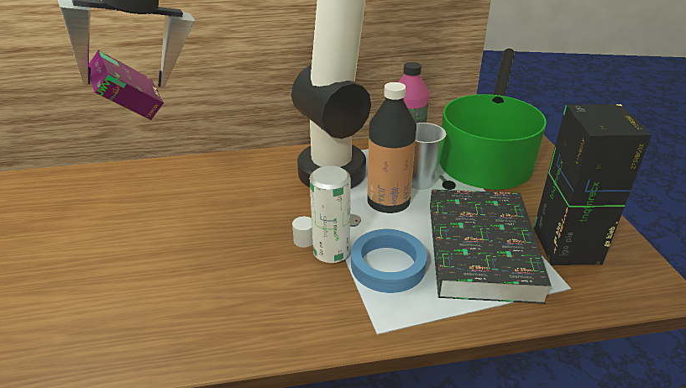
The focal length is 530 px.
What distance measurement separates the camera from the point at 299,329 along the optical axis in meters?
0.66

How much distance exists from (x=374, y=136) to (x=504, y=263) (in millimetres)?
252

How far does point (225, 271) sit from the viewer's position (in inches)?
29.07

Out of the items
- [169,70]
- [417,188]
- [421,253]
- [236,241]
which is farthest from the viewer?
[417,188]

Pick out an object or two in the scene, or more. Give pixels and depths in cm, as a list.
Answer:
- box (589, 182): 66.4 cm
- cylinder (302, 232): 76.2 cm
- pot (494, 123): 99.8 cm
- book (486, 248): 72.4 cm

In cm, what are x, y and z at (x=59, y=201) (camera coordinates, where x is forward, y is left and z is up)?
(87.5, 46.8, -1.2)

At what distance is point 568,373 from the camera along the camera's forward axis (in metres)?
1.39

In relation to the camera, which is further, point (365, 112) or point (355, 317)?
point (365, 112)

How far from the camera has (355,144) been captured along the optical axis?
1.02 meters

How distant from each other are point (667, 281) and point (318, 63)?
22.58 inches

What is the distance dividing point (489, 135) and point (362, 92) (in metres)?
0.32

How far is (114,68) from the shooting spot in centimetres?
63.9

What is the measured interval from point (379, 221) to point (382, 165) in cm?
9.0

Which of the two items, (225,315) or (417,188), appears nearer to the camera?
(225,315)

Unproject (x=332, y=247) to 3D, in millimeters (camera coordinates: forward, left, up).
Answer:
(726, 15, -73)

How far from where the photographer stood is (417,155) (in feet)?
2.79

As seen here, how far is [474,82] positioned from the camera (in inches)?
53.72

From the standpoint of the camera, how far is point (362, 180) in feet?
2.98
